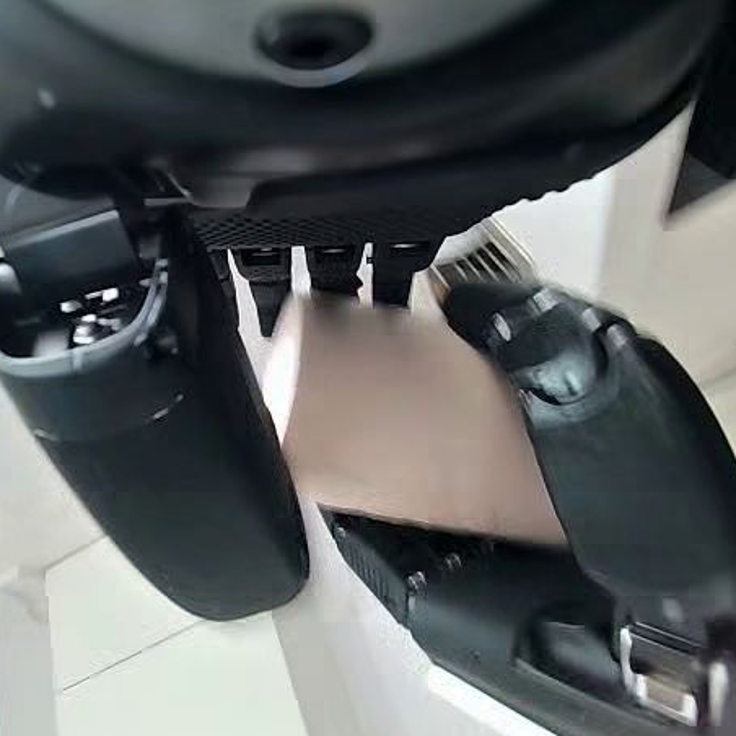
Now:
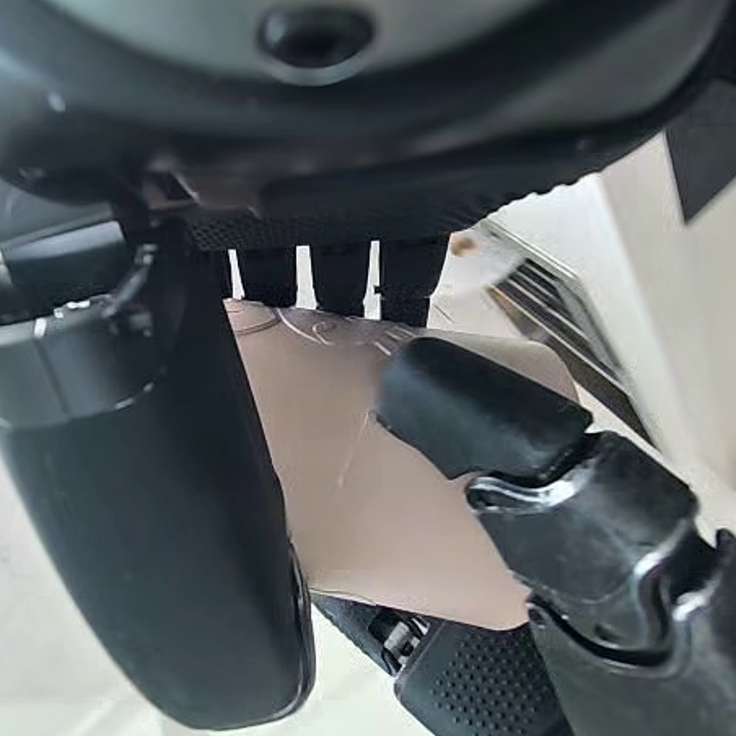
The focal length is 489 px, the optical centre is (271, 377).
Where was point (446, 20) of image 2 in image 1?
on the gripper
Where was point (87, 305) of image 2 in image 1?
moved
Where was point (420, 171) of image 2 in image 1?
on the gripper
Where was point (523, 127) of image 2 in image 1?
on the gripper
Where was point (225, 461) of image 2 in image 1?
on the gripper
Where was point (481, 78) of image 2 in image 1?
on the gripper
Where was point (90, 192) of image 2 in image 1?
on the gripper
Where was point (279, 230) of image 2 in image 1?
on the gripper
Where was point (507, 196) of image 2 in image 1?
on the gripper
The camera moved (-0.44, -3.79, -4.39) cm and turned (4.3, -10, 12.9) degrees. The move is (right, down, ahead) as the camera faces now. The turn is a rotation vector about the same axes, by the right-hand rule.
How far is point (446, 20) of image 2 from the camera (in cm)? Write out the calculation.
Match in image 1: it moves with the camera, so can't triangulate
Depth by eye ~ 4.4 cm
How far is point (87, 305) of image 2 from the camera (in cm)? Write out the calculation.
Match in image 1: it moved, so can't triangulate
Depth by eye ~ 5.6 cm
